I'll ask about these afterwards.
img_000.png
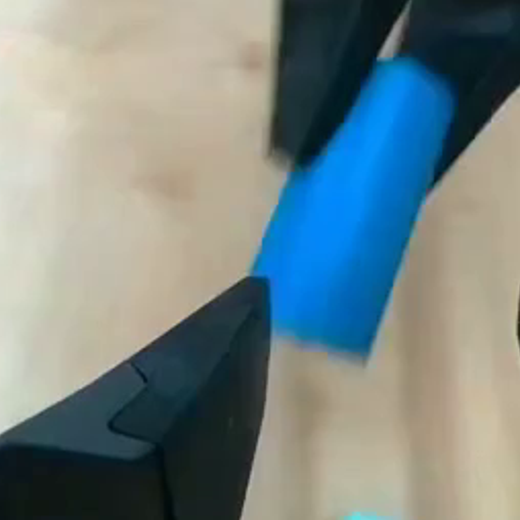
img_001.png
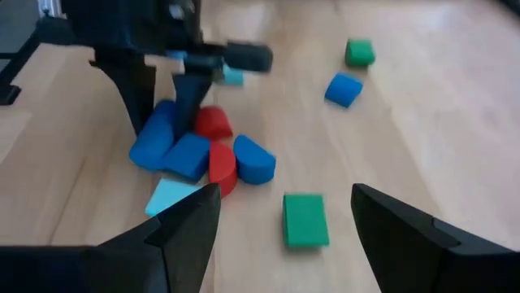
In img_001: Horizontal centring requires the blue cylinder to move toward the left.
